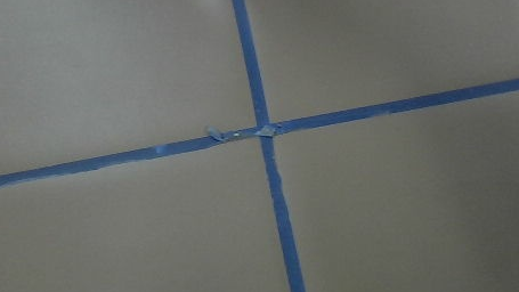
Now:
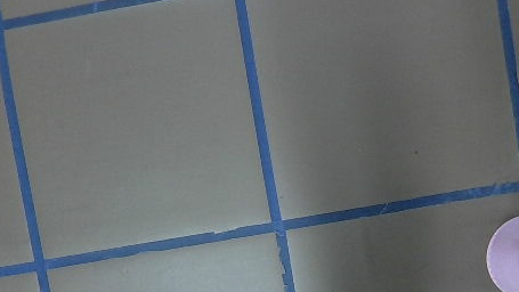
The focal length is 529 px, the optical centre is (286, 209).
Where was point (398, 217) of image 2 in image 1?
out of view
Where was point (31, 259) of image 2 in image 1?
out of view
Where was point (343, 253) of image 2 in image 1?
out of view
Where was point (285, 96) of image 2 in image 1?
out of view
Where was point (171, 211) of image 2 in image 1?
out of view
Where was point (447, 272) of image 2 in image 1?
out of view
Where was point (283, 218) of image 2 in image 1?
out of view
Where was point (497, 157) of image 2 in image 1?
out of view
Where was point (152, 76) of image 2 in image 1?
out of view
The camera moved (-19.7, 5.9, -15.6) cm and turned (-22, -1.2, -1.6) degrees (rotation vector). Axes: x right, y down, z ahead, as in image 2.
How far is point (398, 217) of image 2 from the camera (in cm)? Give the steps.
Match in image 1: out of view, so can't triangulate
Estimated depth ~ 50.8 cm
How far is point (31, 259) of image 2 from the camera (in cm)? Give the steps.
Match in image 1: out of view, so can't triangulate
Estimated depth ~ 52.4 cm
